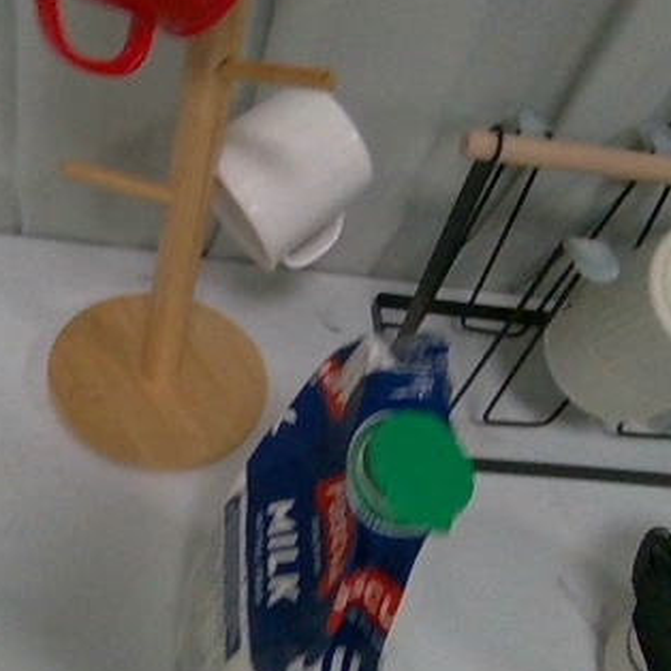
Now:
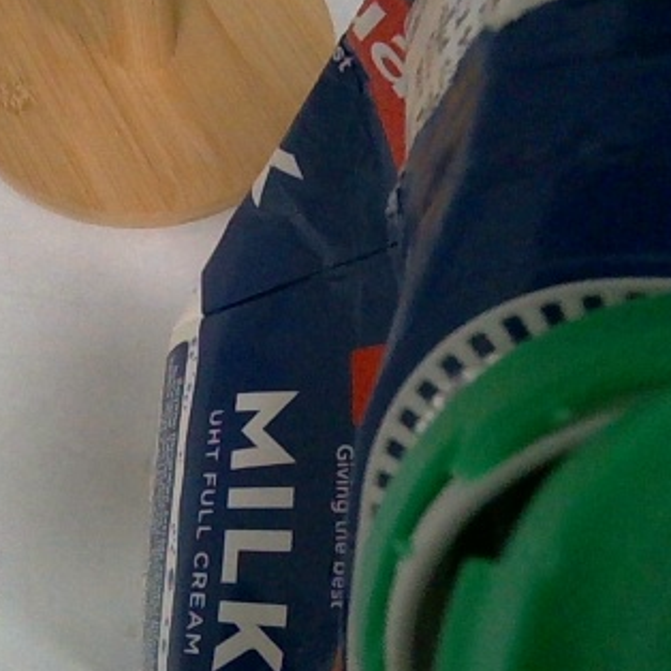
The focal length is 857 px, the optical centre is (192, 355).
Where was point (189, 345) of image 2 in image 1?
[240, 494]
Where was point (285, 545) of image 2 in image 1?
[295, 554]
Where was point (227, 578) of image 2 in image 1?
[271, 572]
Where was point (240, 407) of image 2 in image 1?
[270, 510]
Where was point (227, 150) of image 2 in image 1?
[211, 430]
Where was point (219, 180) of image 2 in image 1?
[207, 446]
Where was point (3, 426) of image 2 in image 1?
[82, 582]
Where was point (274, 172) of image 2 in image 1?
[283, 422]
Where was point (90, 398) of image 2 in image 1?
[135, 567]
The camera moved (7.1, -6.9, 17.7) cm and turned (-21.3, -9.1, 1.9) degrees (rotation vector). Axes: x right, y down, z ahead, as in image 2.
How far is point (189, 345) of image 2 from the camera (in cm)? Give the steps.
Match in image 1: (240, 494)
Lens distortion: small
Without the rotation = (240, 494) rotated by (21.3, 9.1, -1.9) degrees = (381, 166)
Shift in x = 381 - 189 = 192 px
Pixels from centre = 381 - 192 = 189 px
Depth = (focal length · move right - pixels from centre · move ahead) / shift = (857 · 7.1 - 189 · 17.7) / 192 = (6084.7 - 3345.3) / 192 = 2739.4 / 192 = 14.3 cm
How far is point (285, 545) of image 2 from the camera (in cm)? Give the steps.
Match in image 1: (295, 554)
Lens distortion: small
Without the rotation = (295, 554) rotated by (21.3, 9.1, -1.9) degrees = (437, 226)
Shift in y = 226 - 545 = -319 px
Pixels from centre = 226 - 355 = -129 px
Depth = (focal length · move down - pixels from centre · move ahead) / shift = (857 · (-6.9) - (-129) · 17.7) / (-319) = (-5913.3 - (-2283.3)) / (-319) = -3630 / (-319) = 11.4 cm
